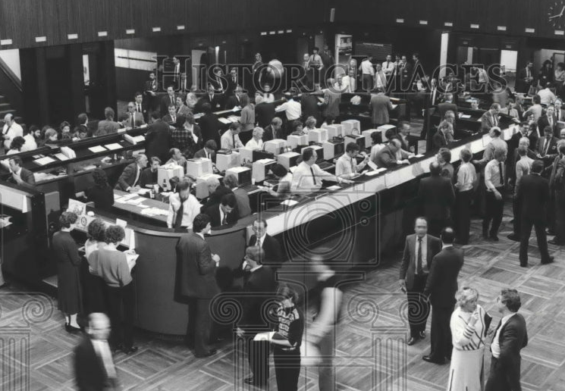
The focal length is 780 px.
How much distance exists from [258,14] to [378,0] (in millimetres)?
3547

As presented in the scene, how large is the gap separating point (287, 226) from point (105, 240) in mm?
2074

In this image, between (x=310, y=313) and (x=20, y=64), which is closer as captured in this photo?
(x=310, y=313)

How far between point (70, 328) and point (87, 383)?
9.60ft

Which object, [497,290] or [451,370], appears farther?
[497,290]

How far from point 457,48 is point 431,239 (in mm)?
14394

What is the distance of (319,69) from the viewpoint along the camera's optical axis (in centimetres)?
2100

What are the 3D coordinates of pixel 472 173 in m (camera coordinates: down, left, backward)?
(-0.30, -2.53, -10.31)

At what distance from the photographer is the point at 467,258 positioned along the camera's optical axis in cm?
1045

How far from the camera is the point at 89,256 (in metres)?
7.61

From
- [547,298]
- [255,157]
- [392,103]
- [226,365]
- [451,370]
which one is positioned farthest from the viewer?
[392,103]

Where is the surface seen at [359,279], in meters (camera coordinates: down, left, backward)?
(1.05, -0.96, -9.77)

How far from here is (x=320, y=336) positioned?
22.3ft

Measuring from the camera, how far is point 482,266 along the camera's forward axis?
10187 mm

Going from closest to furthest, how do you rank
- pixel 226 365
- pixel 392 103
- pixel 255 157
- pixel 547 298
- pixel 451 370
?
pixel 451 370 < pixel 226 365 < pixel 547 298 < pixel 255 157 < pixel 392 103

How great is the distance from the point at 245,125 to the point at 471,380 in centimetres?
852

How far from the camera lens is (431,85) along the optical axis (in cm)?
2025

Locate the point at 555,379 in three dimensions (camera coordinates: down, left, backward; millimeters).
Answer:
(1776, -2634, -7409)

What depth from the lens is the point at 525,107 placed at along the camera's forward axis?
52.6ft

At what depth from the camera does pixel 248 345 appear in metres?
7.41

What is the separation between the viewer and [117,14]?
17060mm

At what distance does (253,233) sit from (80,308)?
2.03 m

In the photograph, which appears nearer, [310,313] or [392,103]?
[310,313]
